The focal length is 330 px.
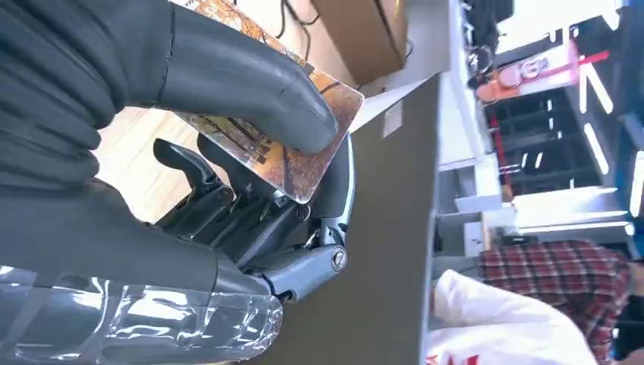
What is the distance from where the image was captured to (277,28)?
500 millimetres
